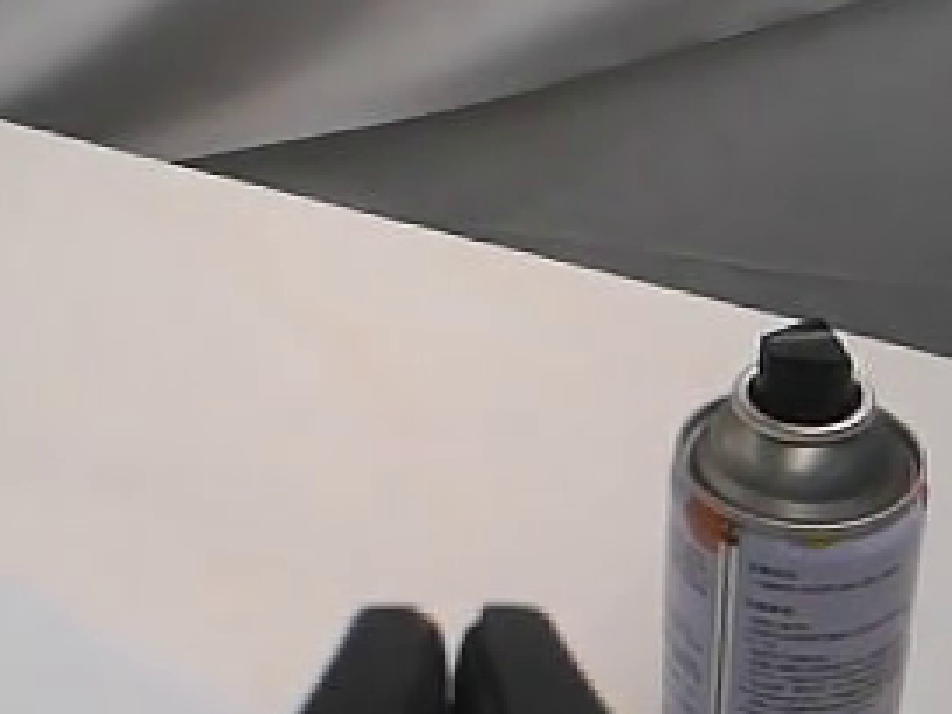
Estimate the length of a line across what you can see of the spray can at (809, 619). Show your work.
Physical size ≈ 5.9 cm
Endpoints: (668, 611), (909, 626)
Size in pixels = √((909 − 668)² + (626 − 611)²) = 241 px
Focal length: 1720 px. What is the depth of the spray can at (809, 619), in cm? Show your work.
Distance from the camera = focal length × physical size ÷ size in pixels = 1720 × 5.9 ÷ 241 = 42.1 cm
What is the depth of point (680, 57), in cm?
106.6
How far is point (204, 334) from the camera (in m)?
0.76
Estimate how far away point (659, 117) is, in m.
1.09
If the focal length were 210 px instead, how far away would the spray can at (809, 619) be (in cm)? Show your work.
Distance from the camera = focal length × physical size ÷ size in pixels = 210 × 5.9 ÷ 241 = 5.1 cm
